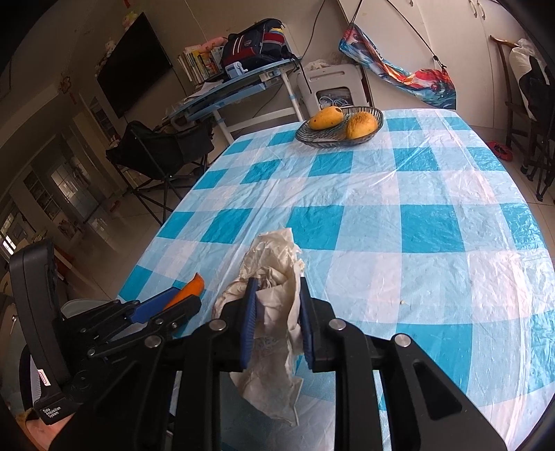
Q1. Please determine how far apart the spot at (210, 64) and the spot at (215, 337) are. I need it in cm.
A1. 160.8 centimetres or so.

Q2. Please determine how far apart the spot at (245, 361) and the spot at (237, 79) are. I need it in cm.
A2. 104.1 centimetres or so.

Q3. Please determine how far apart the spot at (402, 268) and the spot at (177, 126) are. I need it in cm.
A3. 166.3 centimetres or so.

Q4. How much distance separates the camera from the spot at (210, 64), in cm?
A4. 106.6 centimetres, roughly.

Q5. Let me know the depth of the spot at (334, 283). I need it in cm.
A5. Approximately 14.7 centimetres.

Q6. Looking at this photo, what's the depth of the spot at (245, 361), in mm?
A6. The camera is 67 millimetres from the spot at (245, 361).

